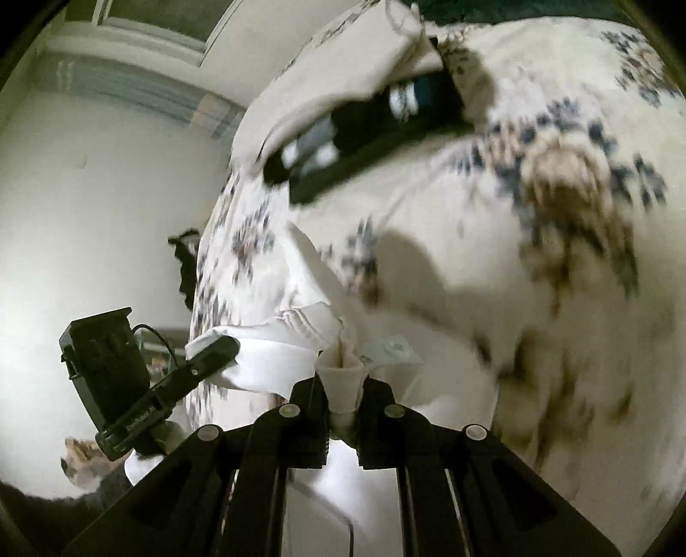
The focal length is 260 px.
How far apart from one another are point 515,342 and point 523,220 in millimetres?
93

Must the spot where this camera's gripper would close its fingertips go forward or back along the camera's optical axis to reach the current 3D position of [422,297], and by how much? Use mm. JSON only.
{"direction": "forward", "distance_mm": 87}

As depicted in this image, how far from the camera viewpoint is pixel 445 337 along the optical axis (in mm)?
193

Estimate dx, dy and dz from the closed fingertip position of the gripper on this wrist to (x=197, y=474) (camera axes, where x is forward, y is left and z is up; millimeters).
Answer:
(-82, 38, -10)

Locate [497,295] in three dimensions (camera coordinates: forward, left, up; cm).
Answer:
(17.0, -11.5, -0.5)

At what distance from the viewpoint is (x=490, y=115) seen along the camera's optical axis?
0.19 m

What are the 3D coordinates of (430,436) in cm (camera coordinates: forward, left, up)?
(6.3, -2.5, -4.2)

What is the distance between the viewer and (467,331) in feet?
0.59

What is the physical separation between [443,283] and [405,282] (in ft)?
0.12

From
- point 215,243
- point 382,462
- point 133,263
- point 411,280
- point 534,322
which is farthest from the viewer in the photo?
point 133,263

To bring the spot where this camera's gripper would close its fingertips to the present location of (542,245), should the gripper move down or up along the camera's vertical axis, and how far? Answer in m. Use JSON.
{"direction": "up", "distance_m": 0.069}

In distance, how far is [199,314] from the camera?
0.69 metres

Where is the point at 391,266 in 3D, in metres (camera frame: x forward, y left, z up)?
(0.248, -0.047, 0.022)

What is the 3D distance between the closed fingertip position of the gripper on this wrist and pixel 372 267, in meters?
0.15

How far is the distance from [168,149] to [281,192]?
5.927ft

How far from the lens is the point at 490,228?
0.597ft

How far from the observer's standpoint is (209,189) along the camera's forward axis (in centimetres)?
175.2

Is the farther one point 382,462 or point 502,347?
point 502,347

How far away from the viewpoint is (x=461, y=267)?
0.20 metres

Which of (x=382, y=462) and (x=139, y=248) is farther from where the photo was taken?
(x=139, y=248)

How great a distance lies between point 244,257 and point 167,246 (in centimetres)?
150.7

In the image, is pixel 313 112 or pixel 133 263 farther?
pixel 133 263

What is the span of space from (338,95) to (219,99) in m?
1.88

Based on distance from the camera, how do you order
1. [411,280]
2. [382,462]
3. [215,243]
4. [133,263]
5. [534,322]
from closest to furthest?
1. [382,462]
2. [534,322]
3. [411,280]
4. [215,243]
5. [133,263]

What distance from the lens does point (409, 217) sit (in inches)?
9.58

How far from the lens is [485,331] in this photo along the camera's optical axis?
0.17 metres

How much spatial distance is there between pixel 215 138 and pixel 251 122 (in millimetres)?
1933
